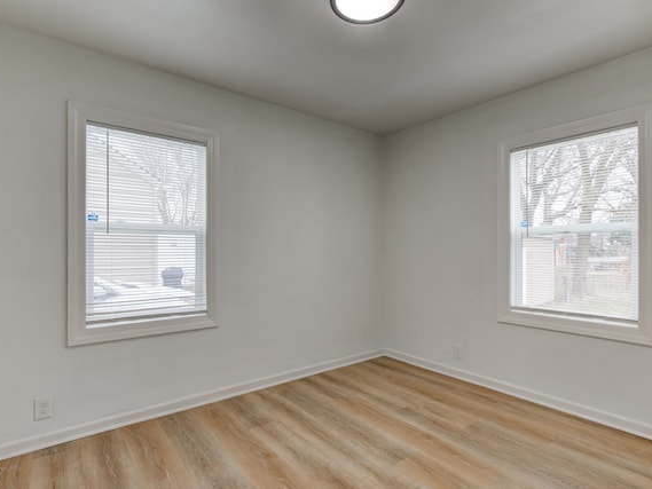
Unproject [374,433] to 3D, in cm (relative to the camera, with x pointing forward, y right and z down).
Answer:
(257, 33, 130)

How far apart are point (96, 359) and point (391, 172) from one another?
3.42 metres

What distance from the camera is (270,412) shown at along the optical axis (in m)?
2.86

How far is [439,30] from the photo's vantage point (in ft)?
7.62

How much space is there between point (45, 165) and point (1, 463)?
5.91 ft

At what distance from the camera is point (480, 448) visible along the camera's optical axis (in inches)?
94.4

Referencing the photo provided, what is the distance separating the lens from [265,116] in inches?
134

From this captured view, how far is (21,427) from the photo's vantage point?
2239 mm

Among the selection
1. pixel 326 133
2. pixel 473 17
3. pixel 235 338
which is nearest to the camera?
pixel 473 17

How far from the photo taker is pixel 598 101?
2.81 meters

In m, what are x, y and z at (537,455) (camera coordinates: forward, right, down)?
(2.33, 1.30, 1.29)

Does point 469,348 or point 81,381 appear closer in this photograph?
point 81,381

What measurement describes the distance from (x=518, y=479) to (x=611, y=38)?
2.75 m

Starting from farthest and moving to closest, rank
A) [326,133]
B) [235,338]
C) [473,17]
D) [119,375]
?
[326,133] → [235,338] → [119,375] → [473,17]

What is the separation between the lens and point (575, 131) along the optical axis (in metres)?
2.90

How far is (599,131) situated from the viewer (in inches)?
110

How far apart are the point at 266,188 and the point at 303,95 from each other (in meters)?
0.88

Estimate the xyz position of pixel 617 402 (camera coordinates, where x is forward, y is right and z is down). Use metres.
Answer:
(2.71, 2.06, 1.12)

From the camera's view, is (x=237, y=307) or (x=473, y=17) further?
(x=237, y=307)

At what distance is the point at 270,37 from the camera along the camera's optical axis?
238cm

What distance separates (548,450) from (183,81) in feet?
12.0

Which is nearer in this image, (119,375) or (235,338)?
(119,375)

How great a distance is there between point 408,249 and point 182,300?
2.44m
